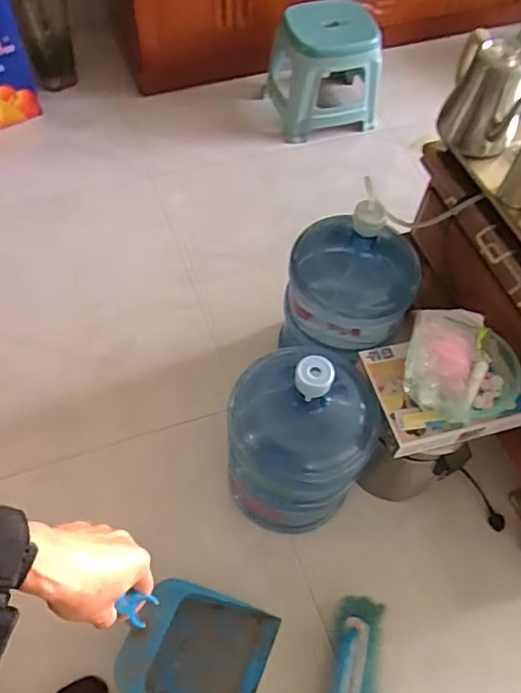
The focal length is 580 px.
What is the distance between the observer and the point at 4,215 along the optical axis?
1.611 m

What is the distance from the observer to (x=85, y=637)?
101.8 centimetres

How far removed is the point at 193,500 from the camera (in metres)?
1.251

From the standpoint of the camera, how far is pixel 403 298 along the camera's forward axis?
110.0 centimetres

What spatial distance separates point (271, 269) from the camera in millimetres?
1492

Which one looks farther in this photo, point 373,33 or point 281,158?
point 281,158

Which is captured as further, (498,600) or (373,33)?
(373,33)

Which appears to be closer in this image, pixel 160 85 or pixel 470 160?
pixel 470 160

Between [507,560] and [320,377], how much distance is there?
0.690 m

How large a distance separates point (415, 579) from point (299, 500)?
413 millimetres

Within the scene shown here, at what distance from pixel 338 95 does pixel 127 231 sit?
765mm

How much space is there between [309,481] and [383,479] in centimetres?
35.7

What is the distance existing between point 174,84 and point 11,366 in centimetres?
110.0

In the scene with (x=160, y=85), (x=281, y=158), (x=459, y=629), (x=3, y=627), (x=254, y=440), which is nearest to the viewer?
(x=3, y=627)

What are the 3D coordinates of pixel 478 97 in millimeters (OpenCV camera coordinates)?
(360, -410, 977)

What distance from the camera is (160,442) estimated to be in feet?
4.287

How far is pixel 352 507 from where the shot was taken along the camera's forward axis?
121.9 cm

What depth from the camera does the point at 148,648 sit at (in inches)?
39.33

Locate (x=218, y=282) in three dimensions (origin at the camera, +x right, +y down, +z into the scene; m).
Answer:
(-0.111, -0.167, 1.537)

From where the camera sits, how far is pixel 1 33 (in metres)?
1.567

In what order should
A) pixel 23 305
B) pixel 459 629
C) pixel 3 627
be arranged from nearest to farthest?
1. pixel 3 627
2. pixel 459 629
3. pixel 23 305

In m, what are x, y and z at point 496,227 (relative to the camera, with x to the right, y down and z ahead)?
(0.402, -0.202, 0.991)

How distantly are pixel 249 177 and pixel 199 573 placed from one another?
1102 mm
